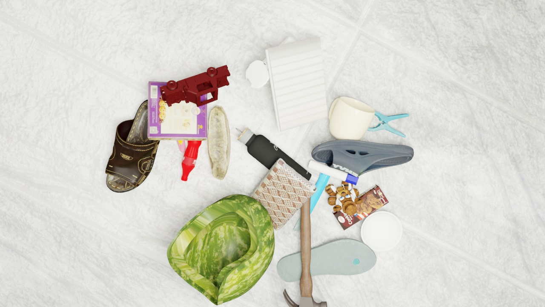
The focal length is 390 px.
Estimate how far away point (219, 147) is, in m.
1.004
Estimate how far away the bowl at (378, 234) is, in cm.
105.4
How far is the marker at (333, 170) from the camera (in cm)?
102.8
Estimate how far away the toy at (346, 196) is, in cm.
101.3
